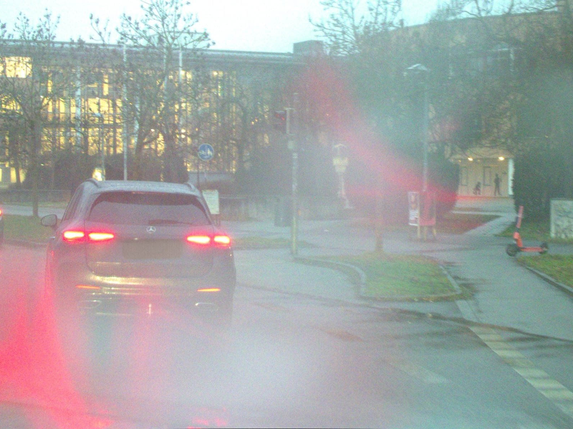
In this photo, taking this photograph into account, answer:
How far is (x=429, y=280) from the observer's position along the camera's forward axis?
1928 centimetres

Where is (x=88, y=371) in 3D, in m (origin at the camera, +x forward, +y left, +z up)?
(11.33, 1.83, -1.45)

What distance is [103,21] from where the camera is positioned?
123ft

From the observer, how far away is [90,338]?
1138 centimetres

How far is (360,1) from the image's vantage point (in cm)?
2539

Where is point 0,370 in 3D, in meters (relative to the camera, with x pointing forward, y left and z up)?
(9.88, 2.31, -1.25)

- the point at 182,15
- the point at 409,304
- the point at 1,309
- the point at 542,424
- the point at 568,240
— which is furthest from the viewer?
the point at 182,15

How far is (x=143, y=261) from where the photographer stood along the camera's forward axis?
37.7ft

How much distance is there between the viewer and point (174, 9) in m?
37.8

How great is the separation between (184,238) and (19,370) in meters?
2.27

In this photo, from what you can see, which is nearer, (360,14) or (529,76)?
(360,14)

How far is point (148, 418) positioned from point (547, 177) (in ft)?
96.9

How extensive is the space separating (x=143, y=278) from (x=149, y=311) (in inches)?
12.6

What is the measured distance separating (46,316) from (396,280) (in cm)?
884

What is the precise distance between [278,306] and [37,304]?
2240 millimetres

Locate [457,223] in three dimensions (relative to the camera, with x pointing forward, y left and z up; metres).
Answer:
(37.49, -5.20, -0.29)

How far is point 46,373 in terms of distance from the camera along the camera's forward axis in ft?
36.9

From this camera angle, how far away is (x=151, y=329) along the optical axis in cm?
1152

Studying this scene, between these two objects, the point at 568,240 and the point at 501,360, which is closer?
the point at 501,360

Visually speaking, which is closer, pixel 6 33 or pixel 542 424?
pixel 542 424

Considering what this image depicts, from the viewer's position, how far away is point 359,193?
174ft

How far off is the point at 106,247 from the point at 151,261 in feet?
1.42

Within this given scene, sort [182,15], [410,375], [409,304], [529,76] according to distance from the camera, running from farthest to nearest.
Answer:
[182,15], [529,76], [409,304], [410,375]
